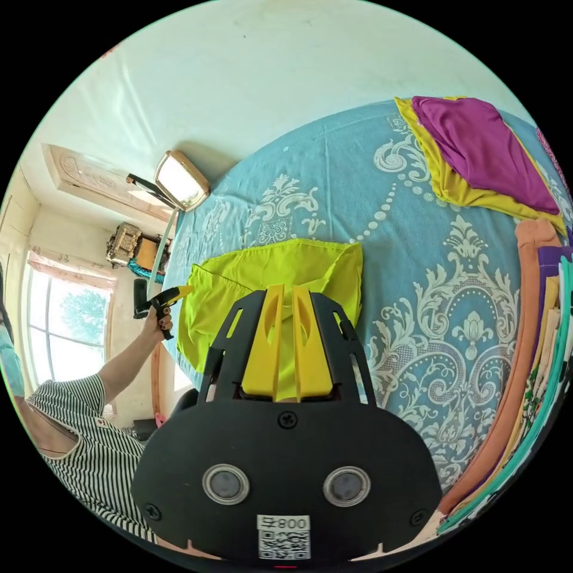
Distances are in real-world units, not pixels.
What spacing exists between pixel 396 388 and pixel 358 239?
277mm

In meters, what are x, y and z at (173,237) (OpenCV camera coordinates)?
(-1.902, -0.871, 2.304)

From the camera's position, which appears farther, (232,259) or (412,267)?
(232,259)

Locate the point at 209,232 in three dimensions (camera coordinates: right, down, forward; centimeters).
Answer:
(-40.4, -29.6, 76.8)

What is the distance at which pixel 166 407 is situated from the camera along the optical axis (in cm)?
249.4

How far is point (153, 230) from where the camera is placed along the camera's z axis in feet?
6.772

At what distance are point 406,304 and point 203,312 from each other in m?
0.610

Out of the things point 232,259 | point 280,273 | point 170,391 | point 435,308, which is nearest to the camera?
point 435,308

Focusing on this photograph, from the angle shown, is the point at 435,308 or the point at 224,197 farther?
the point at 224,197

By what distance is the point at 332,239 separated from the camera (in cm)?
34.6

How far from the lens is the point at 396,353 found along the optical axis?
0.734ft

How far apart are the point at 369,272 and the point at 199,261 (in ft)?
2.520

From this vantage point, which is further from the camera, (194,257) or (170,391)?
(170,391)

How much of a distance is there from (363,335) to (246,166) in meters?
0.895

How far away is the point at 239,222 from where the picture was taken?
59.6cm

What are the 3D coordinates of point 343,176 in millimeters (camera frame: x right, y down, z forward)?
(140, -289, 356)

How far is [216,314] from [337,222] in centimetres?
46.3

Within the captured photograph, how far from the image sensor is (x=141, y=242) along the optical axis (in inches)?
81.30

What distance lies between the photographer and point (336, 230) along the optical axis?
1.126 ft

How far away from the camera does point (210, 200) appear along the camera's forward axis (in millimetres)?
883

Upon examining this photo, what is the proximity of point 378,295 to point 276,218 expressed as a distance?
0.365m

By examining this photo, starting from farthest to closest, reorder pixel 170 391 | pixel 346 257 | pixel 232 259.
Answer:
pixel 170 391
pixel 232 259
pixel 346 257

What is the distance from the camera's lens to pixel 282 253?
0.383 meters
